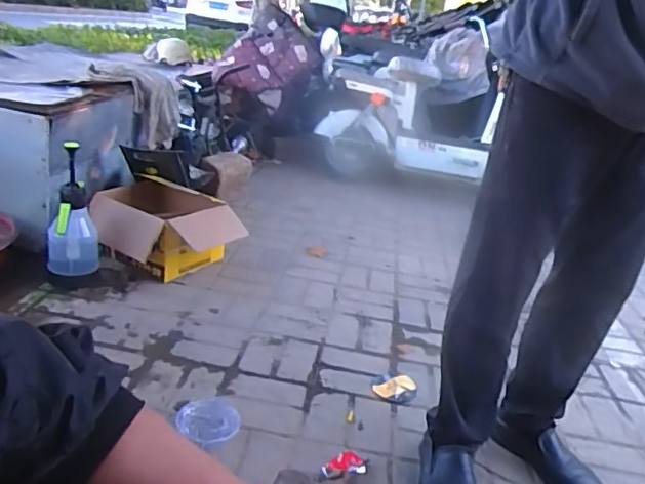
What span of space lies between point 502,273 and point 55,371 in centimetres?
78.5

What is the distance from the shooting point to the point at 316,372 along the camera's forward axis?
140.6cm

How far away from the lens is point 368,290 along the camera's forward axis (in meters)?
1.86

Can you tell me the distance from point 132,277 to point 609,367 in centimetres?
140.6

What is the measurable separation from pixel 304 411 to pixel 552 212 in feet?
2.24

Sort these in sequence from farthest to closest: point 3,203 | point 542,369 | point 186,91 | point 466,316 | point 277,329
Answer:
1. point 186,91
2. point 3,203
3. point 277,329
4. point 542,369
5. point 466,316

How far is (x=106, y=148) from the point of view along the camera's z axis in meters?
2.04

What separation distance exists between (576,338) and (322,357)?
62.2cm

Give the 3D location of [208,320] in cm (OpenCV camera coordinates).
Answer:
(-31.3, 21.6, 156.9)

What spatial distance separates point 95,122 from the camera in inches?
76.56

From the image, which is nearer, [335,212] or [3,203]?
[3,203]

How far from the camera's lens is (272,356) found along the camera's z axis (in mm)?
1443

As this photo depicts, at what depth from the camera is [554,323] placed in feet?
3.75

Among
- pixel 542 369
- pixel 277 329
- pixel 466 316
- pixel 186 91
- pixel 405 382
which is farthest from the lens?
pixel 186 91

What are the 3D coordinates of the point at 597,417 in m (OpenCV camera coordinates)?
(0.665, 0.425, 1.377)

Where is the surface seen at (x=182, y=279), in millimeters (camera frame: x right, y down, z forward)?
(-434, 116, 1762)

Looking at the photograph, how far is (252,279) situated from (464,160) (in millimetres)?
1508

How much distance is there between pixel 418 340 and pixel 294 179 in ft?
4.80

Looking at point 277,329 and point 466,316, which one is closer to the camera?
point 466,316

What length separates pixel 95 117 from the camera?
76.31 inches

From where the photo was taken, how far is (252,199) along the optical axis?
2.54 m

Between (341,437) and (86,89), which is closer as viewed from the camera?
(341,437)

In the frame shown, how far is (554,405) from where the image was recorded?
1.13 meters
